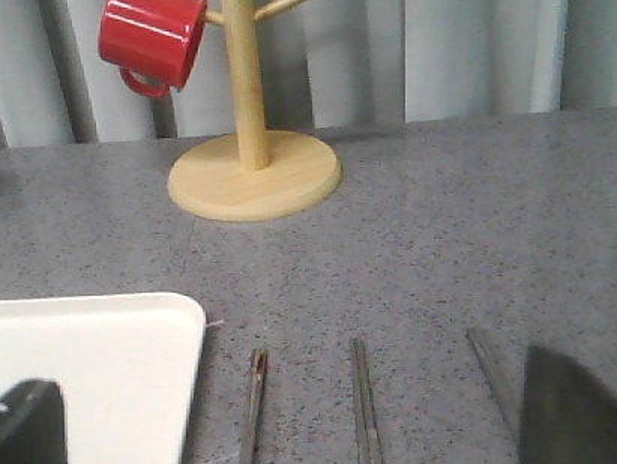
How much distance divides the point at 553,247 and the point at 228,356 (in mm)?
237

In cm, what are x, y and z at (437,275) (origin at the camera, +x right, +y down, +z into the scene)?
(8.6, 2.9, 49.9)

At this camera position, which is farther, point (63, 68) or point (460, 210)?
point (63, 68)

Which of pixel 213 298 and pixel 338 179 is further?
pixel 338 179

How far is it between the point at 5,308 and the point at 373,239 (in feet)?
0.84

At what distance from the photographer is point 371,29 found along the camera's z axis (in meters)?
0.69

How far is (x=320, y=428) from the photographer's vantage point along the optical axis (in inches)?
15.40

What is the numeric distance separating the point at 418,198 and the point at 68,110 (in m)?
0.37

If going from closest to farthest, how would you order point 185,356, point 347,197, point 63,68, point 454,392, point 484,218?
point 454,392 < point 185,356 < point 484,218 < point 347,197 < point 63,68

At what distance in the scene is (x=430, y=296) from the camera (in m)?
0.48

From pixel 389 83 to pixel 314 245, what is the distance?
9.43 inches

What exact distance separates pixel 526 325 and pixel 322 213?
18.8 cm

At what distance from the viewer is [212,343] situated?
1.489 feet

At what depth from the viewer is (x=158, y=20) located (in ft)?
1.73

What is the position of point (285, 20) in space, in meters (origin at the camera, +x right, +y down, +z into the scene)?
(-0.021, -0.196, 0.684)

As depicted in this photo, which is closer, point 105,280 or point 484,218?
point 105,280

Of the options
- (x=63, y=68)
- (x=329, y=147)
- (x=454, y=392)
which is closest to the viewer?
(x=454, y=392)

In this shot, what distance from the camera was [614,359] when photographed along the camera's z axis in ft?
1.38

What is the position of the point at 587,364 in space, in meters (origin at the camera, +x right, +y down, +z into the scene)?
(0.155, 0.073, 0.420)

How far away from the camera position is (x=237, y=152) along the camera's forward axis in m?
0.65

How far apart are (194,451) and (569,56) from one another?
514 millimetres

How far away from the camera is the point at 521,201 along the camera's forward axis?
572 millimetres

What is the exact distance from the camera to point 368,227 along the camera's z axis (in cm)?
55.6
